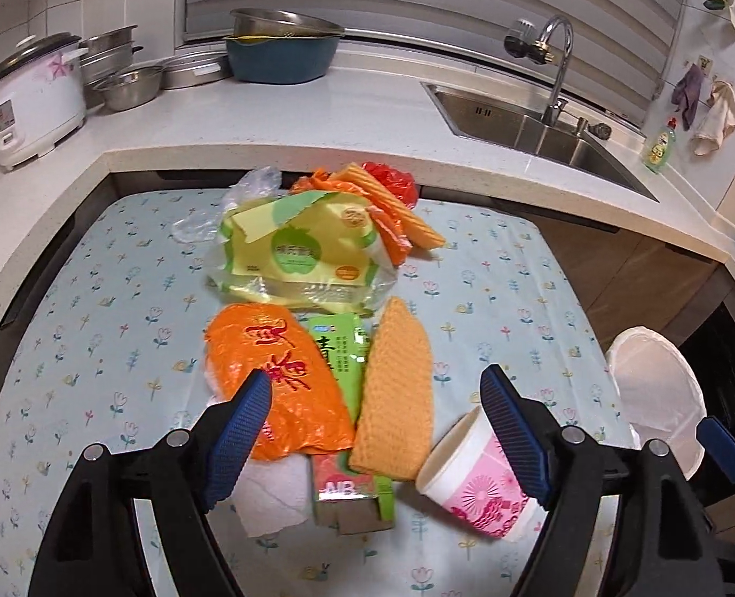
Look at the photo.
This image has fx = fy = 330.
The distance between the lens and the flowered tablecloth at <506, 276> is 37 centimeters.
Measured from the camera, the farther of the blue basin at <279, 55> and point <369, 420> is the blue basin at <279, 55>.
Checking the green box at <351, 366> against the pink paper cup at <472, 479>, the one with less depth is the pink paper cup.
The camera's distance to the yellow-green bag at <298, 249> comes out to 28 centimeters.
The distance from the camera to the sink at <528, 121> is 77 centimeters.
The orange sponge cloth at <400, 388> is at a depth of 23 centimeters.
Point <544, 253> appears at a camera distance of 41 centimeters.
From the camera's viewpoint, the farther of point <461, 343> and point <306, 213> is point <461, 343>.
